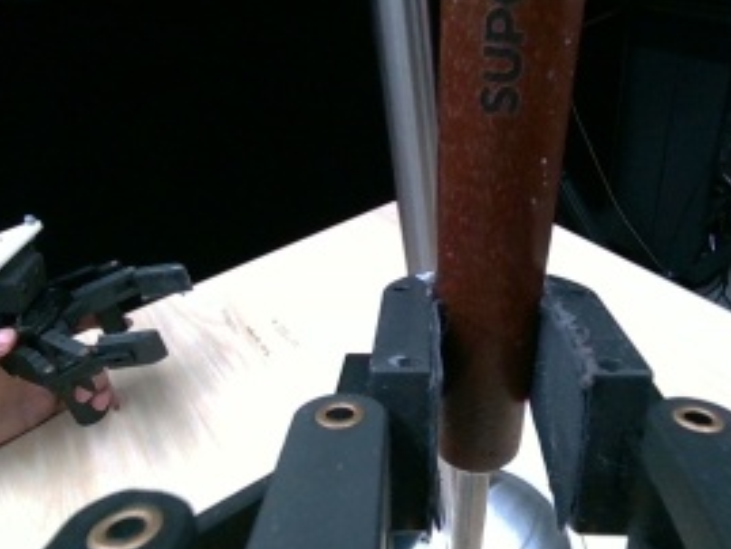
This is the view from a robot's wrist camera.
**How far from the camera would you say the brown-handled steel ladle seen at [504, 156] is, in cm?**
8 centimeters.

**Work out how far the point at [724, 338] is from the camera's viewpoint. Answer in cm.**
46 centimeters.

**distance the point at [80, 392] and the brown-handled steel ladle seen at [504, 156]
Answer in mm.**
458 millimeters.

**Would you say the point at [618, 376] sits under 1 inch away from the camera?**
No.

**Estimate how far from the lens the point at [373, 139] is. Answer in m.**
1.32 meters.

